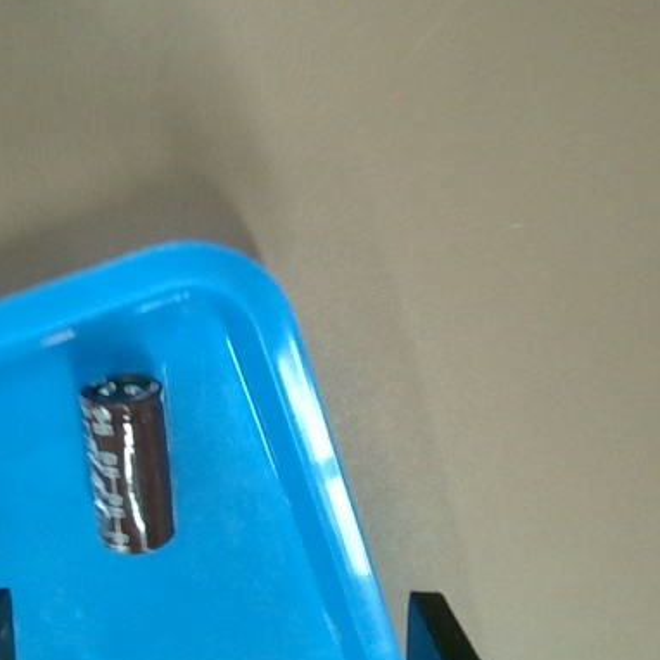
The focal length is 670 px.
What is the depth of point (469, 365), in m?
0.269
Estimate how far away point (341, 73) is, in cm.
22.8
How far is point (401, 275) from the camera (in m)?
0.254
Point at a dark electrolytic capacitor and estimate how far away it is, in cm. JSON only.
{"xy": [126, 465], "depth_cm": 23.4}
